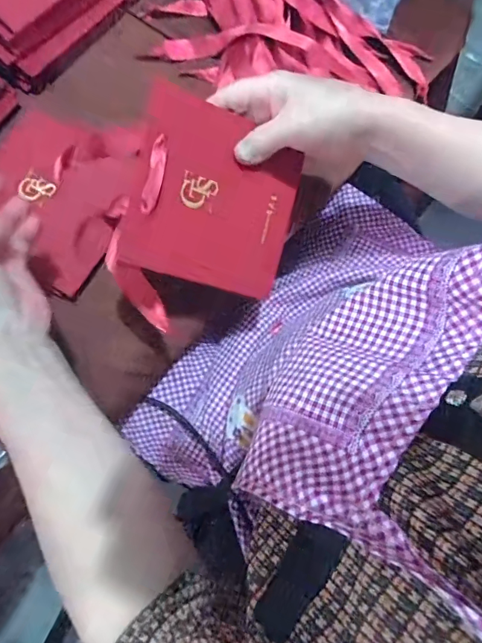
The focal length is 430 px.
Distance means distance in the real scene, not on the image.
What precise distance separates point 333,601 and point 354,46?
0.512 metres

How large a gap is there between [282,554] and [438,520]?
3.47 inches

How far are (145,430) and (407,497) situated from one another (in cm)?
32.2

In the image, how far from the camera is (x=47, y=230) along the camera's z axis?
0.394m

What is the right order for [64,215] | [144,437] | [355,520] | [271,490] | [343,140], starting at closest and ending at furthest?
[355,520] < [271,490] < [343,140] < [64,215] < [144,437]

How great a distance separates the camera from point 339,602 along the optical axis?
0.183m

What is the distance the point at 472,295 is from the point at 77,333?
348 millimetres

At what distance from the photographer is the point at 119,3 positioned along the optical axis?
18.63 inches

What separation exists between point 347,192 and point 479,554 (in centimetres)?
40.7

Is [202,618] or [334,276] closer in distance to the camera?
[202,618]

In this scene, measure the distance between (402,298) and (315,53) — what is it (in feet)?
1.017

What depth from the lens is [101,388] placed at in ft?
1.431

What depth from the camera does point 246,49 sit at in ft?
1.438

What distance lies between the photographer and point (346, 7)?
0.456 metres

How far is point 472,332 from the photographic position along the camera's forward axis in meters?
0.242

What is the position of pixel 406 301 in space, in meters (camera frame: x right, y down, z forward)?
(0.107, -0.014, 0.270)

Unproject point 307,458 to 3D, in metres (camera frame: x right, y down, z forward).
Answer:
(0.036, 0.072, 0.231)

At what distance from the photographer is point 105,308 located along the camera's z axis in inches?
16.92

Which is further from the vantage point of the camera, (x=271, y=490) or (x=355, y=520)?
(x=271, y=490)

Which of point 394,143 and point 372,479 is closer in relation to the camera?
point 372,479

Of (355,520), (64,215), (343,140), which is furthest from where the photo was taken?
(64,215)

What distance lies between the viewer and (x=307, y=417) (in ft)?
0.819

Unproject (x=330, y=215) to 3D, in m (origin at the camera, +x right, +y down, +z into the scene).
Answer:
(0.106, -0.125, 0.491)
